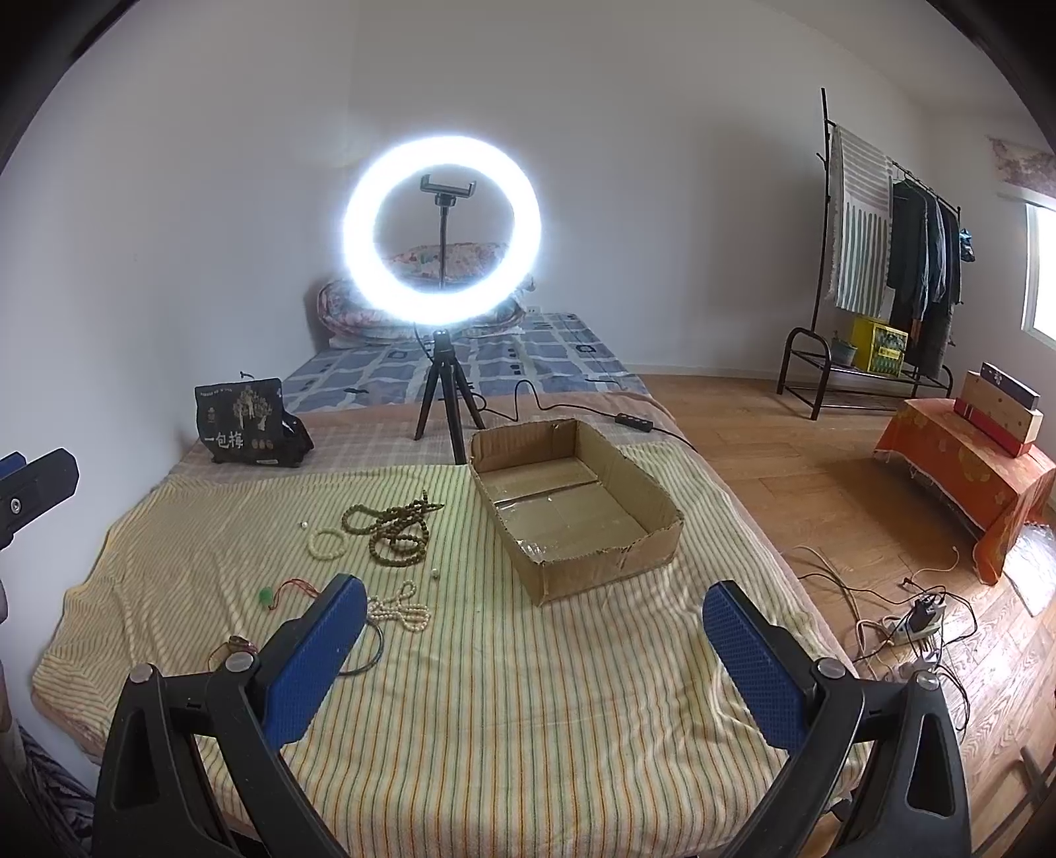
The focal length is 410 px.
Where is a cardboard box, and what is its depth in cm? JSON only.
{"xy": [581, 517], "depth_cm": 48.5}
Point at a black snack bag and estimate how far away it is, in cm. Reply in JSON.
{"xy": [243, 421], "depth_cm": 56.3}
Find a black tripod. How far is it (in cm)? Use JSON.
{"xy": [445, 367], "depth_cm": 58.5}
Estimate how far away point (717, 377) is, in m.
2.039
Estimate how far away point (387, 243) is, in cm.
154.5
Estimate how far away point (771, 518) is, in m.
0.996
